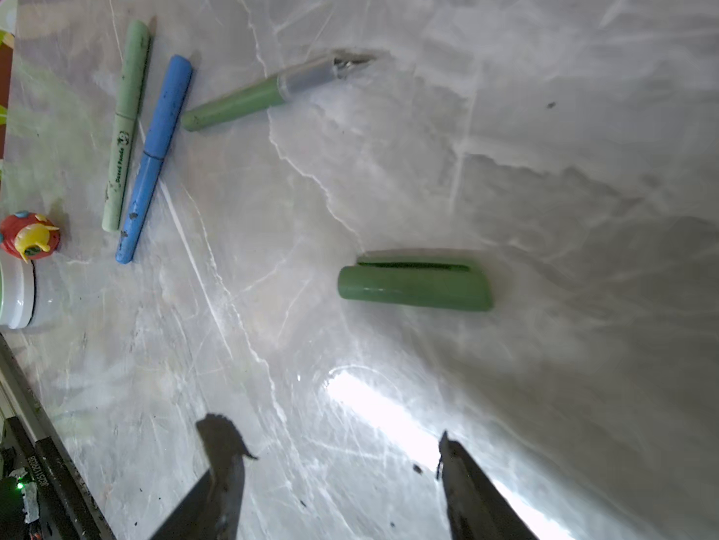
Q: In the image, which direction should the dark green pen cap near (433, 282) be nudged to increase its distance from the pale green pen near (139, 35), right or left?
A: Right
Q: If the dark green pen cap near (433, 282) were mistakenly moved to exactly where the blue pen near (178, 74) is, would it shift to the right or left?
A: Left
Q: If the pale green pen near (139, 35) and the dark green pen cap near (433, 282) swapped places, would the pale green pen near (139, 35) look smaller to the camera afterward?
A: No
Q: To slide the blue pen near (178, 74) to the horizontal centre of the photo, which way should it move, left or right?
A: Right
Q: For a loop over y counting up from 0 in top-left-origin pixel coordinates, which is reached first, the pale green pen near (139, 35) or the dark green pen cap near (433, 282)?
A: The pale green pen
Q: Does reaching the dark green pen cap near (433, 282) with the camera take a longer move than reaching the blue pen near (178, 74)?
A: No
